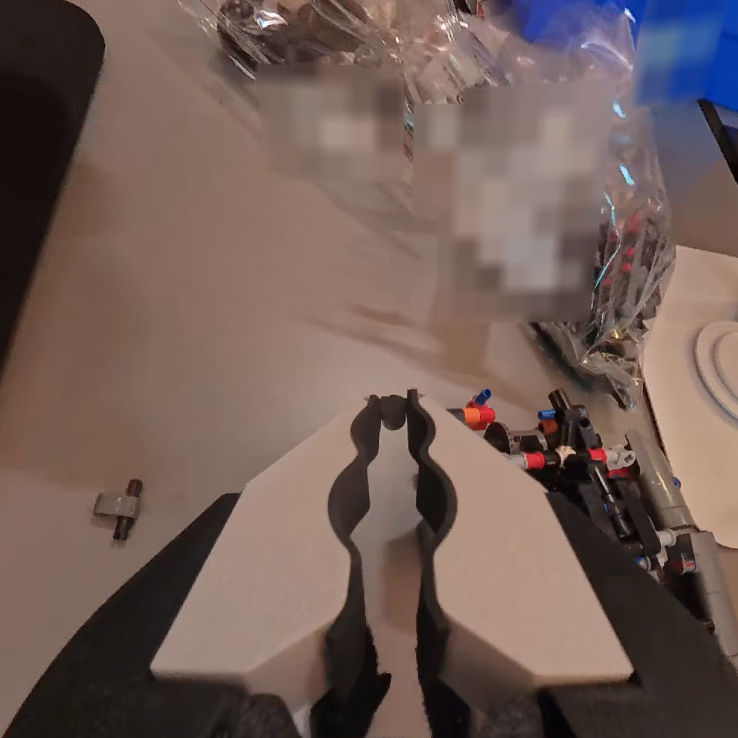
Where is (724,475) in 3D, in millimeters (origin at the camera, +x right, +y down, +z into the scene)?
(208, 65, 266)

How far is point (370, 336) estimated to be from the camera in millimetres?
267

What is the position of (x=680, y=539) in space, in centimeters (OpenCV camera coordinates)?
(12.8, 7.1, 18.2)

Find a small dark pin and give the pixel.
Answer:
(389,416)

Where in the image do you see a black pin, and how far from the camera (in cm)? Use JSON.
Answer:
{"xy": [119, 507], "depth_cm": 18.5}

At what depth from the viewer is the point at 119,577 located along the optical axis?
0.585 feet

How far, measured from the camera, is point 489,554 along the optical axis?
7.6 cm

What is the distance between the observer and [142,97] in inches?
12.69

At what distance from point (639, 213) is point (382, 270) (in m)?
0.133

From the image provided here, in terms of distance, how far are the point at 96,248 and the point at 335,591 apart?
24.3 cm

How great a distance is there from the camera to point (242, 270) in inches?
10.69

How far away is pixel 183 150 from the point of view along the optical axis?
307 mm

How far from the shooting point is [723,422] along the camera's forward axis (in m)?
0.288

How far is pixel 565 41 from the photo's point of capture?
0.413m

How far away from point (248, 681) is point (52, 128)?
0.983 feet

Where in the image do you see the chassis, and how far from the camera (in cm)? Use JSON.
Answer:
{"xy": [592, 469], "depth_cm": 17.9}
